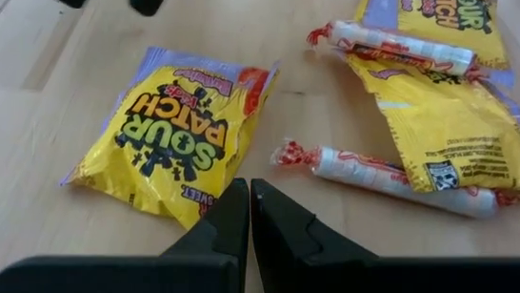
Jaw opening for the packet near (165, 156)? It measures about 0.052 metres.
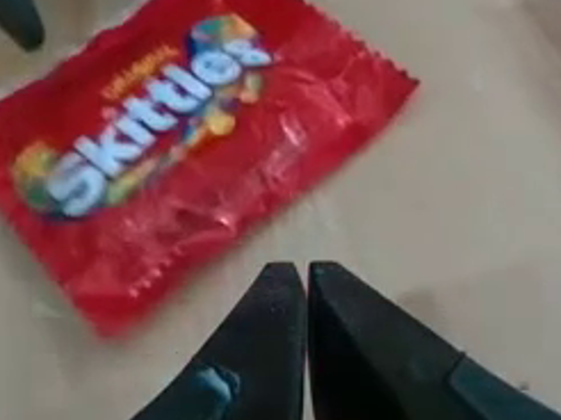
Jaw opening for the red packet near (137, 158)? It measures about 0.083 metres.
